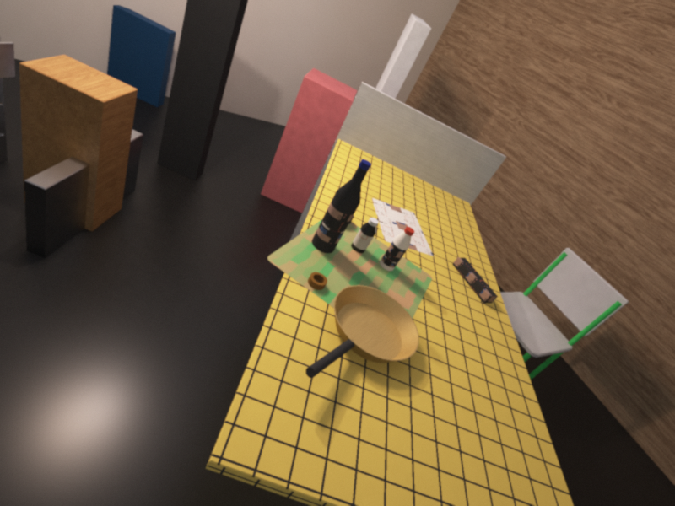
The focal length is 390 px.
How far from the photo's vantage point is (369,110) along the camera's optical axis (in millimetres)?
1913

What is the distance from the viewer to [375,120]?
1936 millimetres

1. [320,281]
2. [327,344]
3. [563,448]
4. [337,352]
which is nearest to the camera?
[337,352]

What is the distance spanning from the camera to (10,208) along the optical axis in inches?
75.00

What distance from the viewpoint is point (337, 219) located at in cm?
112.3

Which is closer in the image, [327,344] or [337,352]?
[337,352]

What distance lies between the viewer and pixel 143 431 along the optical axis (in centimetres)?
141.8

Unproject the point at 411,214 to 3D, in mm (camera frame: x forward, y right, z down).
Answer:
(1679, 316, -164)

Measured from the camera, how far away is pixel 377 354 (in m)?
0.957

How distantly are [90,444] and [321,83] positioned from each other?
2221 mm

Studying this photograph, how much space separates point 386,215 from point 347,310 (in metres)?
0.639

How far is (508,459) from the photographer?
889 millimetres

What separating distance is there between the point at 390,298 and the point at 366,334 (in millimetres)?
141

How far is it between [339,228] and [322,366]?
1.548 ft

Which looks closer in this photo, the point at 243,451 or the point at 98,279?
the point at 243,451

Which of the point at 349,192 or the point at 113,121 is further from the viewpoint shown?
the point at 113,121

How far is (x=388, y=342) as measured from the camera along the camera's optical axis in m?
1.006

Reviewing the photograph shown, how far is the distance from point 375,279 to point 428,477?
565 millimetres

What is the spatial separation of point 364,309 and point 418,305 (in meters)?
0.220

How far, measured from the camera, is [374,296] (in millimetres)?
1087

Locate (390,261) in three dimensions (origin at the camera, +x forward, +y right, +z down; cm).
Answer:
(125.0, 16.8, 2.8)

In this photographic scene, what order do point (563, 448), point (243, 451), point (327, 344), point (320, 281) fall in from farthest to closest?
point (563, 448), point (320, 281), point (327, 344), point (243, 451)

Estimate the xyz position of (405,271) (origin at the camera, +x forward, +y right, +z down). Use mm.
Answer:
(1308, 226, 63)
